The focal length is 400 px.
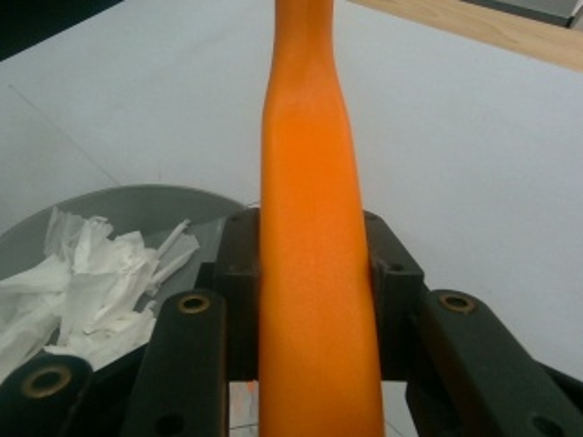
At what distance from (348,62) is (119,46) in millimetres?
224

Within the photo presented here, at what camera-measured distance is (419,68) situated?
332mm

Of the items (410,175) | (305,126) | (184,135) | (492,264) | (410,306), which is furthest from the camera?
(184,135)

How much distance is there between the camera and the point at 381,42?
1.174 ft

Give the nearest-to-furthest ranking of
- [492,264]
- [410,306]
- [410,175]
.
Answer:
[410,306] < [492,264] < [410,175]

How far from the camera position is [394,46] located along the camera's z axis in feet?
1.159

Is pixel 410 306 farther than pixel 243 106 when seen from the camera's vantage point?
No

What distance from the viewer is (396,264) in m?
0.081

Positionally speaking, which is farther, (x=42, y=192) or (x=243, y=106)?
(x=243, y=106)

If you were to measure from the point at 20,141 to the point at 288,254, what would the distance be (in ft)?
1.033

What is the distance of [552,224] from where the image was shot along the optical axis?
23.6 cm

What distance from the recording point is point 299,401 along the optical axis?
7.1cm

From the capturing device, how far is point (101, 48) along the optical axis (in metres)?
0.378

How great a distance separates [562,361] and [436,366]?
0.167 m

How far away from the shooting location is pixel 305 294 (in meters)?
0.079

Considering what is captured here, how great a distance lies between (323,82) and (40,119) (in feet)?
0.999

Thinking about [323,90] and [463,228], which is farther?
[463,228]

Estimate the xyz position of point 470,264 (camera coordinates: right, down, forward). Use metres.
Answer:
(0.097, 0.025, 0.221)

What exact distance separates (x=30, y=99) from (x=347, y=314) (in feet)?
1.229

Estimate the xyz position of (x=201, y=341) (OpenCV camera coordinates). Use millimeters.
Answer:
(-14, 19, 60)

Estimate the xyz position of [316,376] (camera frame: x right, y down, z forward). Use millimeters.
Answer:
(4, 29, 72)

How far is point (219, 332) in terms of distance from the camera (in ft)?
0.207

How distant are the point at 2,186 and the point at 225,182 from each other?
6.51 inches
